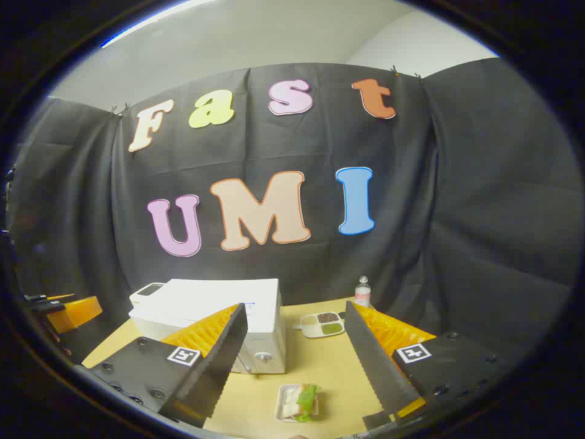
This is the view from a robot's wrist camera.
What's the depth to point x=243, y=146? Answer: 0.725 meters
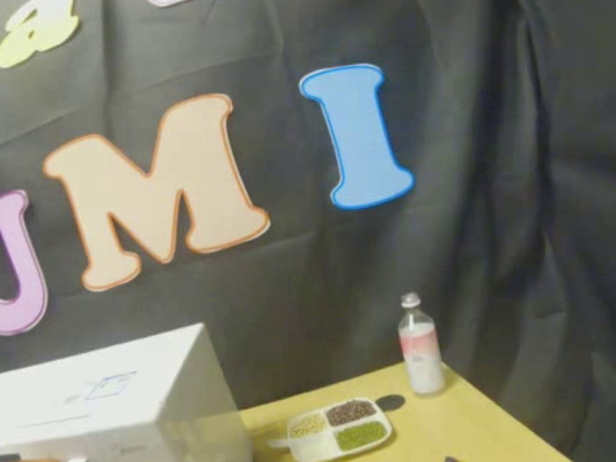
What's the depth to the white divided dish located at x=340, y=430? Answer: 0.571 meters
